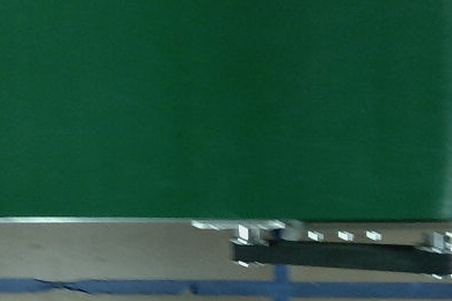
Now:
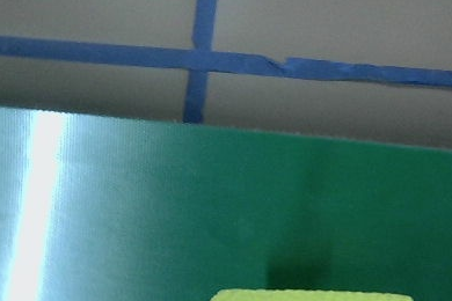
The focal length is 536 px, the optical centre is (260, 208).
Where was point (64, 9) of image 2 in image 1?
out of view
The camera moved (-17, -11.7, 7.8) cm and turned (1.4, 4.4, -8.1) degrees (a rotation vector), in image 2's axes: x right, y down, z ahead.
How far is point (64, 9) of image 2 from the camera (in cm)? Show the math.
Match in image 1: out of view, so can't triangulate
Estimated depth ≈ 26.4 cm
